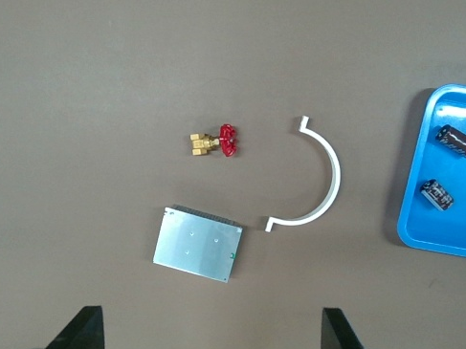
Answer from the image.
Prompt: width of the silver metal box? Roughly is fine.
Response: 0.13 metres.

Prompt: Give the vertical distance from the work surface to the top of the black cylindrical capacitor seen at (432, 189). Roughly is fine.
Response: 0.03 metres.

